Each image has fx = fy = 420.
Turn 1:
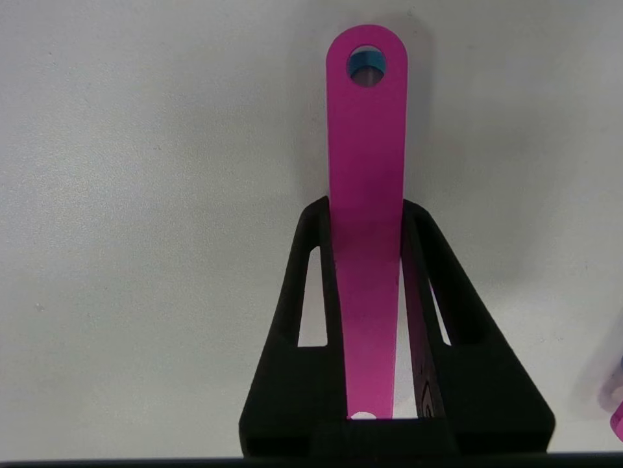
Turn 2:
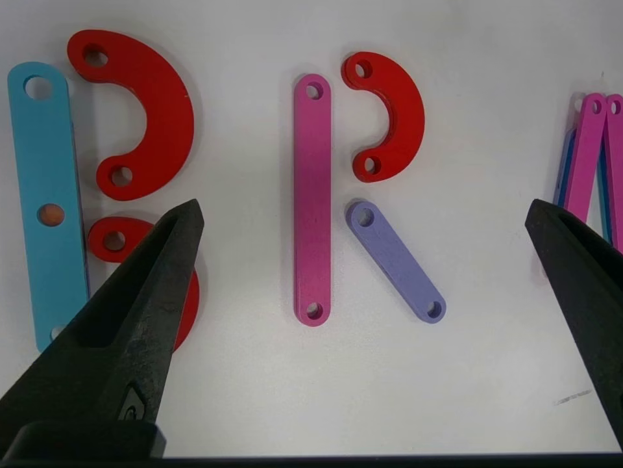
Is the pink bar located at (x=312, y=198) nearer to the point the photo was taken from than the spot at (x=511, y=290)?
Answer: yep
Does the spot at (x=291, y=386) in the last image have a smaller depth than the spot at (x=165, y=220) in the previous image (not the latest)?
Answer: nope
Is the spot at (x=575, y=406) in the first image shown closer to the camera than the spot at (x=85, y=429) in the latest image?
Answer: nope
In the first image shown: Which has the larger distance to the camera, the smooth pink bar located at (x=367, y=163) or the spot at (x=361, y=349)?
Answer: the spot at (x=361, y=349)
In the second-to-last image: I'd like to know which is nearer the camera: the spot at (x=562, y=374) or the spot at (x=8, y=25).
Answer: the spot at (x=8, y=25)
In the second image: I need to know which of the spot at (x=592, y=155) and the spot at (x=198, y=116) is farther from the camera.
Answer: the spot at (x=592, y=155)
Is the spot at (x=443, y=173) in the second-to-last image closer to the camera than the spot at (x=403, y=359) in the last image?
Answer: yep
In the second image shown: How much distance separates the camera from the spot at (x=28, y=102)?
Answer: 17.2 centimetres
